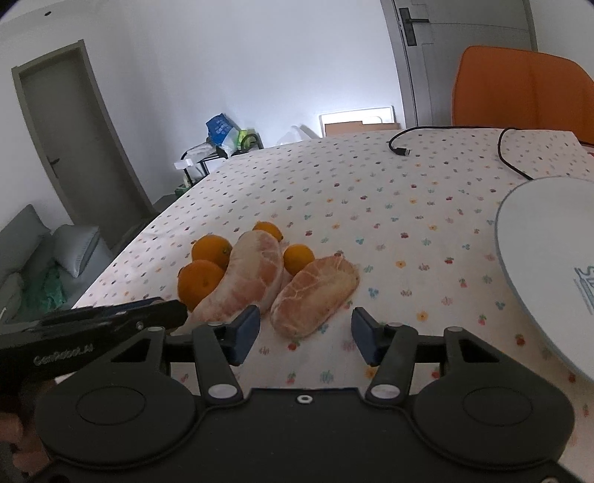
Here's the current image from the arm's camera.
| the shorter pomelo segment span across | 3.5 centimeters |
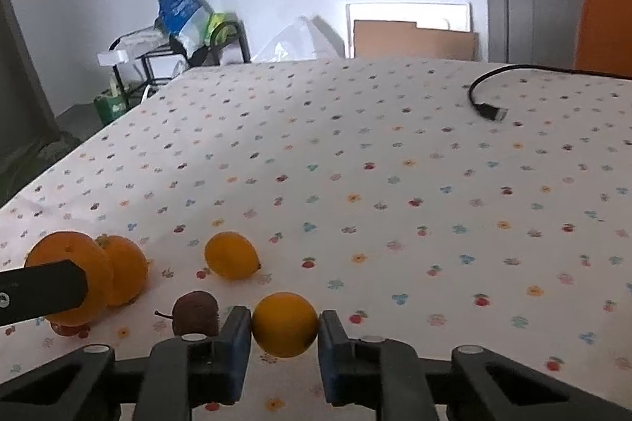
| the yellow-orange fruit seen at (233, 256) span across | 2.8 centimeters |
